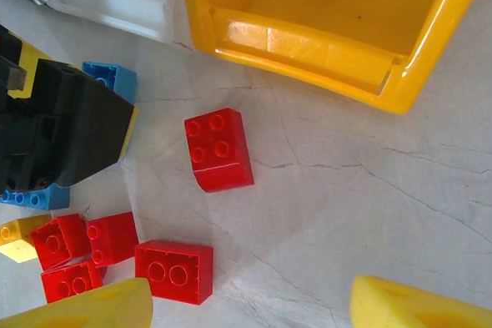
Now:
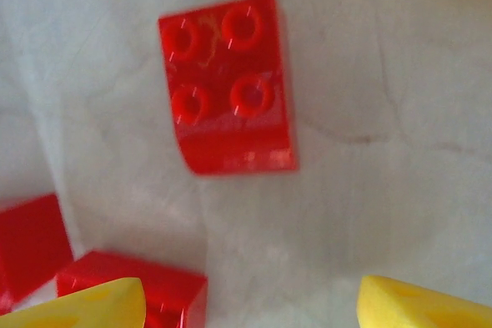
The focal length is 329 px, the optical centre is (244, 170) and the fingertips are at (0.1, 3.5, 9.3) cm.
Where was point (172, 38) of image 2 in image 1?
[189, 128]
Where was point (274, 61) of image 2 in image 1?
[232, 135]
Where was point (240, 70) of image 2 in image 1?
[218, 140]
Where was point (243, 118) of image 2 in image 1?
[222, 162]
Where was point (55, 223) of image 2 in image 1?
[131, 227]
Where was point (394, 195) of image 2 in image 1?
[299, 192]
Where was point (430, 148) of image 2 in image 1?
[311, 167]
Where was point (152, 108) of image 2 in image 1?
[182, 161]
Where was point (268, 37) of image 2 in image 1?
[227, 125]
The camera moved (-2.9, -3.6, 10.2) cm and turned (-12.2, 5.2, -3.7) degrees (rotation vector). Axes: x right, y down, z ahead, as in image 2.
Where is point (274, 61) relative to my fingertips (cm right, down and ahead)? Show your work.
In image 1: (232, 135)
Lens distortion: small
Without the rotation = (232, 135) rotated by (12.2, -5.2, 3.7) degrees = (205, 59)
Disparity in x = 205 − 274 = -69 px
Pixels from centre = 205 − 244 = -39 px
Depth = (focal length × move right − pixels from centre × move ahead) / disparity = (329 × (-2.9) − (-39) × 10.2) / (-69) = (-954.1 − (-397.8)) / (-69) = -556.3 / (-69) = 8.1 cm
Right of the camera = (x − centre x) × depth / focal length = (274 − 244) × 8.1 / 329 = 0.7 cm
Down from the camera = (y − centre y) × depth / focal length = (61 − 170) × 8.1 / 329 = -2.7 cm
From the fingertips = (right, down, depth) − fingertips = (0.7, -2.7, 8.1) − (0.1, 3.5, 9.3) = (0.6, -6.2, -1.2) cm
Between the fingers? no
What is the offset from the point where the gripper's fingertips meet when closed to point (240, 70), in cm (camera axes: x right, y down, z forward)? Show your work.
In image 1: (218, 140)
Lens distortion: small
Without the rotation = (218, 140) rotated by (12.2, -5.2, 3.7) degrees = (190, 63)
Disparity in x = 190 − 240 = -50 px
Pixels from centre = 190 − 244 = -54 px
Depth = (focal length × move right − pixels from centre × move ahead) / disparity = (329 × (-2.9) − (-54) × 10.2) / (-50) = (-954.1 − (-550.8)) / (-50) = -403.3 / (-50) = 8.1 cm
Right of the camera = (x − centre x) × depth / focal length = (240 − 244) × 8.1 / 329 = -0.1 cm
Down from the camera = (y − centre y) × depth / focal length = (70 − 170) × 8.1 / 329 = -2.5 cm
From the fingertips = (right, down, depth) − fingertips = (-0.1, -2.5, 8.1) − (0.1, 3.5, 9.3) = (-0.2, -6.0, -1.2) cm
Between the fingers? no
